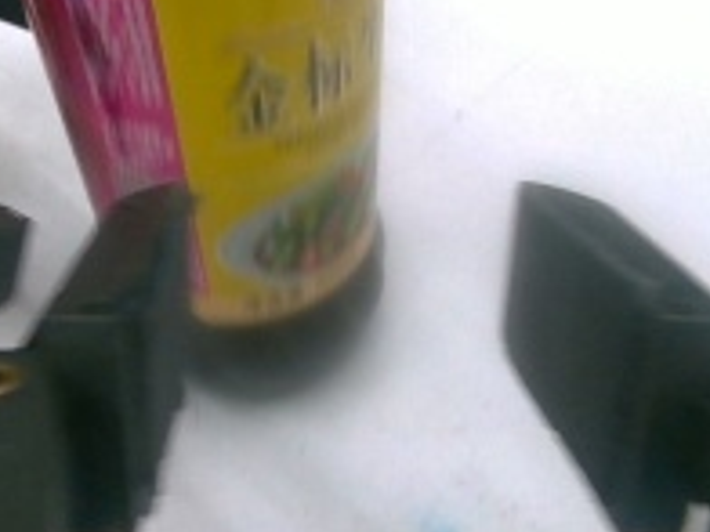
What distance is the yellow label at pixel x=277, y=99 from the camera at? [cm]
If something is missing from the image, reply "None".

12.4 cm

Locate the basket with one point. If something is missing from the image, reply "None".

None

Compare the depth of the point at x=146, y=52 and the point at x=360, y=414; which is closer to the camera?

the point at x=146, y=52

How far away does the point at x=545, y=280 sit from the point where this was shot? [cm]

9.7 cm

